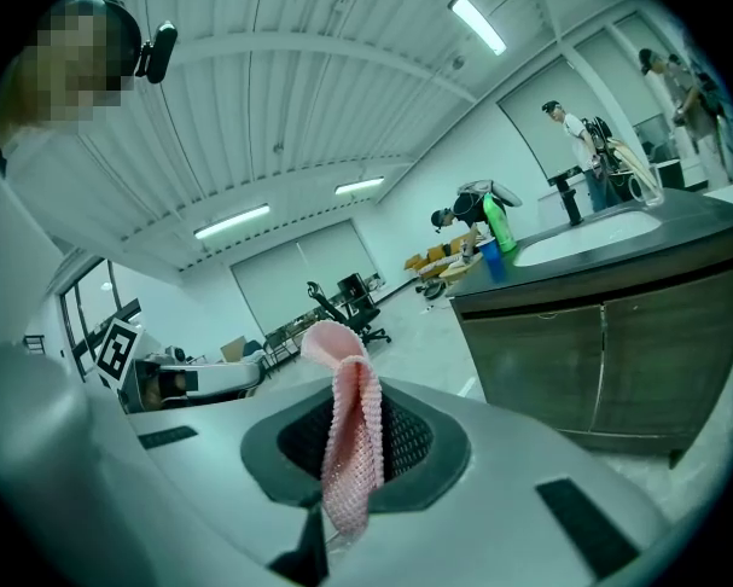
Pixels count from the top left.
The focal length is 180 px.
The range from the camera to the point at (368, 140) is 8.2 ft.
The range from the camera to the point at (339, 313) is 7.1 ft.
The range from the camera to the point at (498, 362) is 1.6 ft.
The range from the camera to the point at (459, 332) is 5.6 ft.
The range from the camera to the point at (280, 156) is 6.4 ft.
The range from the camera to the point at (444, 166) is 10.6 ft.
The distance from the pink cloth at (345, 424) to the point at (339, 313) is 6.9 ft.
